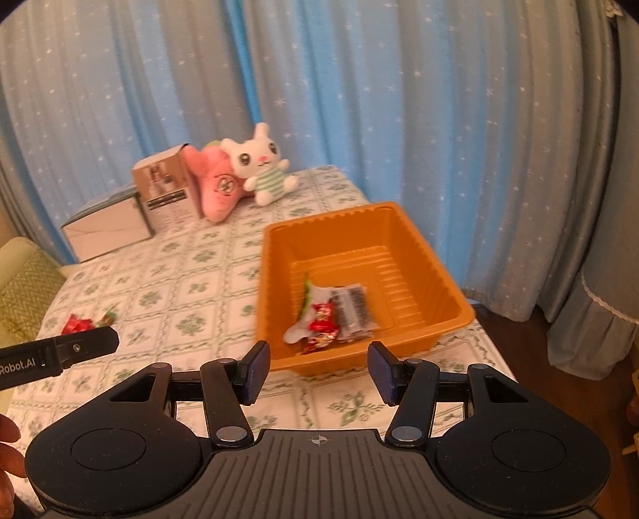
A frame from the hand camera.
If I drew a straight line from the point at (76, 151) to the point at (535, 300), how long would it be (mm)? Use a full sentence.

The straight-line distance between the point at (76, 151) and the point at (535, 300) is 2053 mm.

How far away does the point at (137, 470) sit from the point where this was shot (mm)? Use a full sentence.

In camera coordinates, the point at (137, 470) has a depth of 40 mm.

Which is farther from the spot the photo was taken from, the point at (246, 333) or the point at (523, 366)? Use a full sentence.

Checking the point at (246, 333) against the point at (523, 366), the farther from the camera turns out to be the point at (523, 366).

